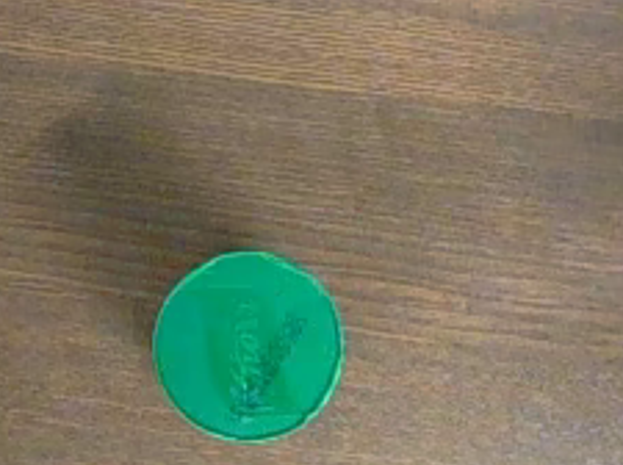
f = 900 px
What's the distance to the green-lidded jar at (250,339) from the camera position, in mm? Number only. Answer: 311
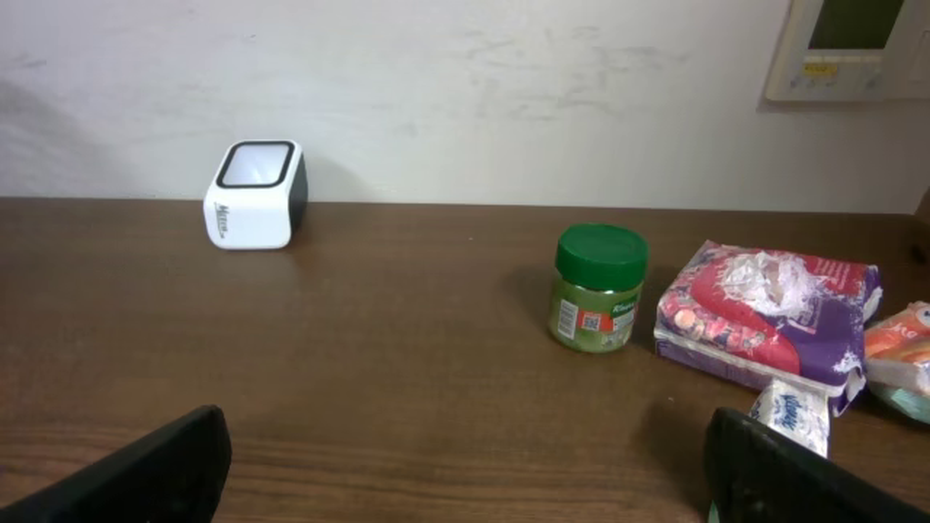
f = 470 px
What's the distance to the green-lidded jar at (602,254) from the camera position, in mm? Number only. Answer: 333
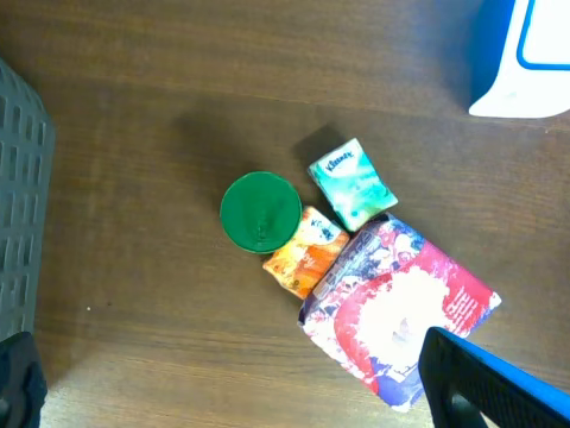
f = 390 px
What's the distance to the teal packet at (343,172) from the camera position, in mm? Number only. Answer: 361
